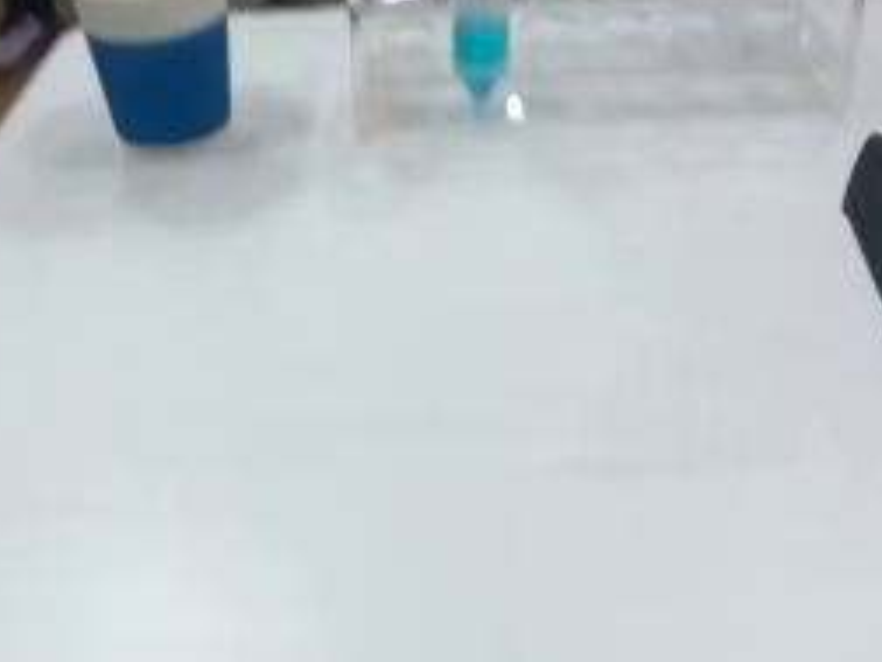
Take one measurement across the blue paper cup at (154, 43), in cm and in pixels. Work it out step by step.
Actual size ≈ 6.2 cm
Edges: (91, 45), (224, 41)
Apparent size = sqrt((224 - 91)^2 + (45 - 41)^2) = 133 px
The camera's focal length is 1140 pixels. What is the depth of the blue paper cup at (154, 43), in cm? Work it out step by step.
Depth = focal length * actual size / apparent size = 1140 * 6.2 / 133 = 53.1 cm
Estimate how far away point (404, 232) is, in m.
0.49
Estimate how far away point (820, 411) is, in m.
0.38
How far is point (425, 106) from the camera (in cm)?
58.0
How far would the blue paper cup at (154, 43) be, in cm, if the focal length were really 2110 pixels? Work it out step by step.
Depth = focal length * actual size / apparent size = 2110 * 6.2 / 133 = 98.4 cm
